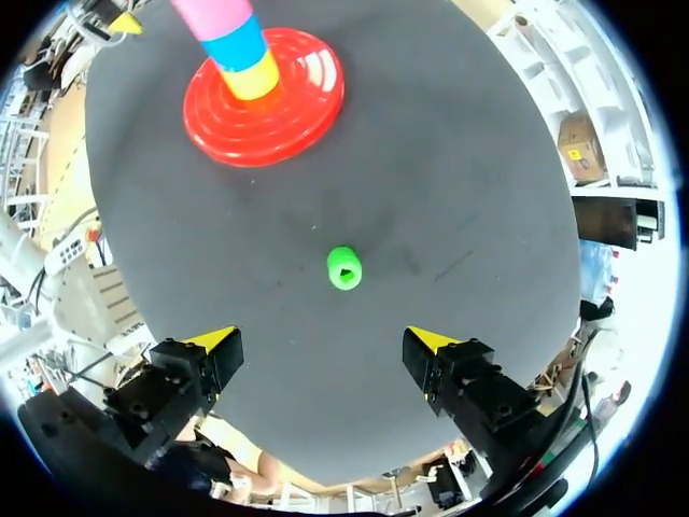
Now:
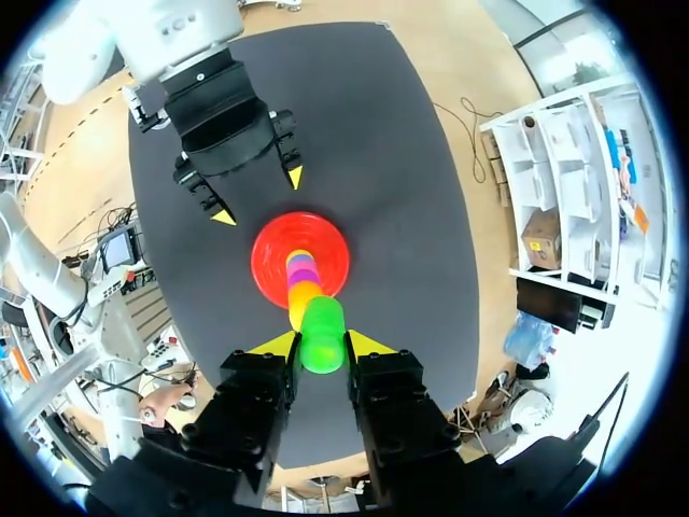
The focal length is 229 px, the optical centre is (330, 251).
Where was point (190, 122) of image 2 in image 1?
moved
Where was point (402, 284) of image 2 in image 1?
[437, 100]
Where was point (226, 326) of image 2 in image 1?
[161, 240]
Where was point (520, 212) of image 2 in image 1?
[549, 121]
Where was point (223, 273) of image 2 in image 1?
[154, 154]
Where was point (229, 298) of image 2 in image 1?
[161, 189]
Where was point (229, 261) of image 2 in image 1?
[161, 135]
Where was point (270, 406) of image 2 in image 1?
on the gripper
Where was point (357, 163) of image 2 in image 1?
out of view
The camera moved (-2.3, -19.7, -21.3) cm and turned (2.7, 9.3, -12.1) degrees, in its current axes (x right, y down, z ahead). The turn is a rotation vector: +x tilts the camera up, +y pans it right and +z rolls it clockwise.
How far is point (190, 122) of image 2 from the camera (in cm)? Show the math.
Same point in image 1: it moved, so can't triangulate
Depth by eye ≈ 12.2 cm
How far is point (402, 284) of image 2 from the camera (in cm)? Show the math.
Same point in image 1: (437, 100)
Lens distortion: too large to triangulate
Depth by eye ≈ 42.9 cm
